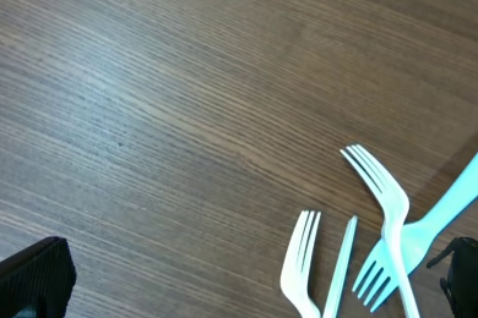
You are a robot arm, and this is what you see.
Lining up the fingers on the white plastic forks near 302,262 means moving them 2.3 centimeters to the right and 10.3 centimeters down.
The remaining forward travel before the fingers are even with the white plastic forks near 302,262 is 9.7 centimeters.
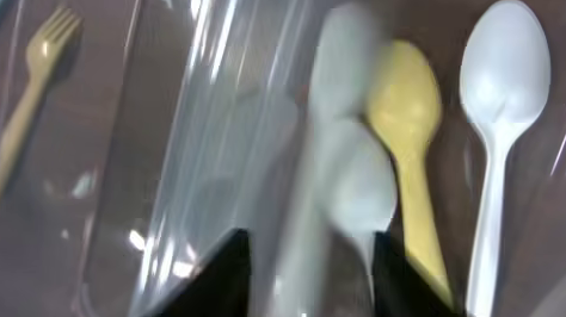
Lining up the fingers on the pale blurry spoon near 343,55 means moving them 1.6 centimeters to the right and 1.4 centimeters up.
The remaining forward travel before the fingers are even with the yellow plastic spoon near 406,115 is 9.6 centimeters.
